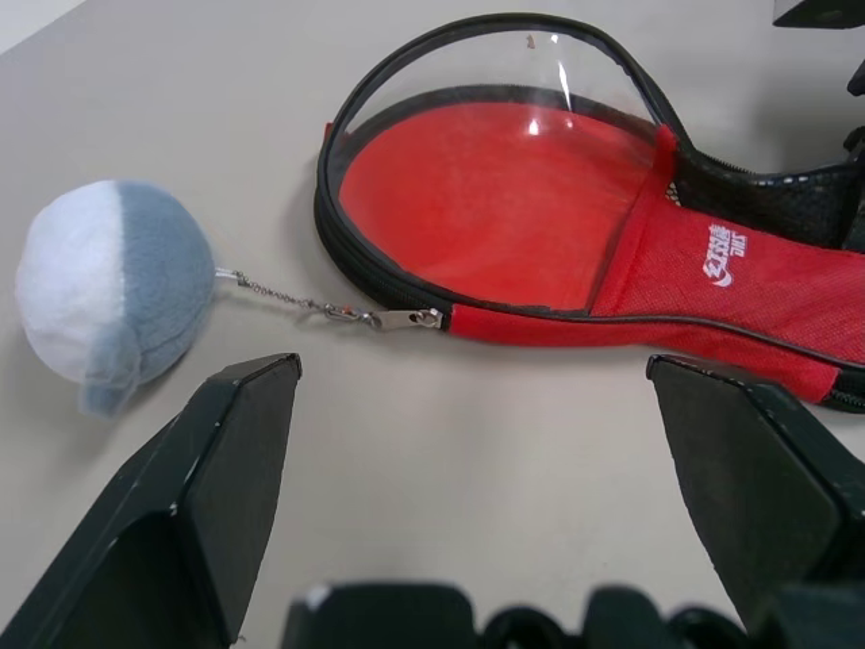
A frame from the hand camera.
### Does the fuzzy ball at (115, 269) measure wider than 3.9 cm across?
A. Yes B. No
A. Yes

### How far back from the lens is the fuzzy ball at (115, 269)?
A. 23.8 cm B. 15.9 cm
B. 15.9 cm

